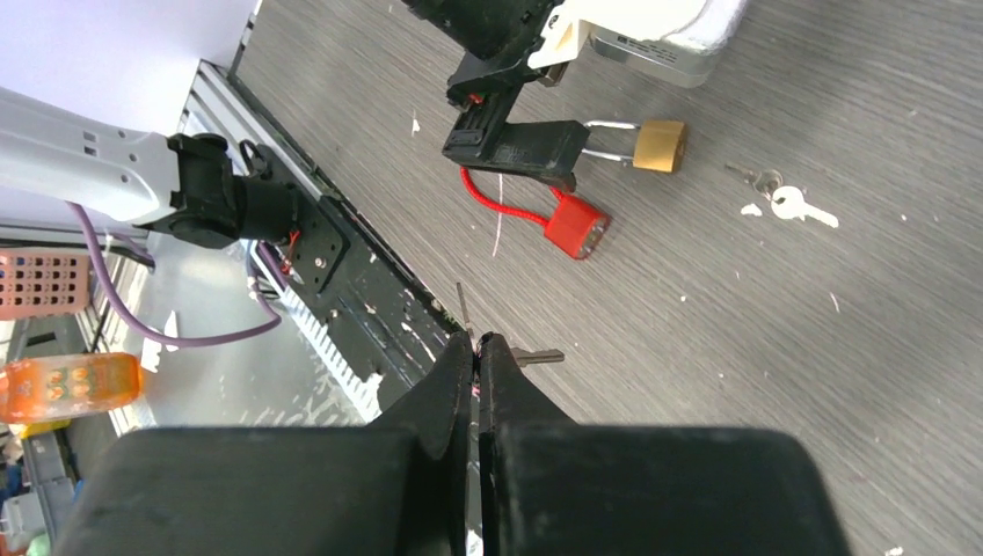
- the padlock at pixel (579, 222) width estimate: 1.4 inches
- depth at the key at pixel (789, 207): 10.6 inches
